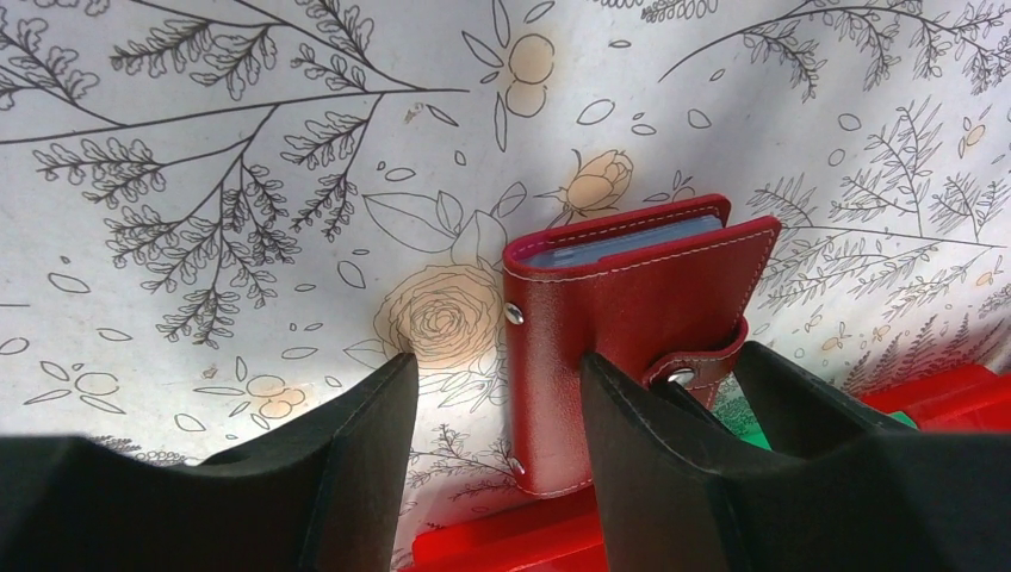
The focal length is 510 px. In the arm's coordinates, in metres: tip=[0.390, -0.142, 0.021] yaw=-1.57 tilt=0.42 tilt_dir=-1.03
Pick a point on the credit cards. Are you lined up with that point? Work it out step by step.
Credit cards: pixel (627, 242)
Going straight down, the gripper lands at: (500, 355)
Gap right in the image ≈ 0.035 m
Gap up in the image ≈ 0.033 m
Image right, in the arm's axes = (cos(yaw), sin(yaw)) = (cos(-1.57), sin(-1.57)) = (0.001, -1.000)
Image up, in the arm's axes = (-sin(yaw), cos(yaw)) = (1.000, 0.001)
Move = gap right × image right + gap up × image up = 0.035 × (0.001, -1.000) + 0.033 × (1.000, 0.001) = (0.033, -0.035) m
New position = tip + move = (0.390, -0.142) + (0.033, -0.035) = (0.423, -0.177) m
Distance to move = √(0.033² + (-0.035)²) = 0.048 m
Lined up (within 0.02 m)? 0.048 ≥ 0.02, so no
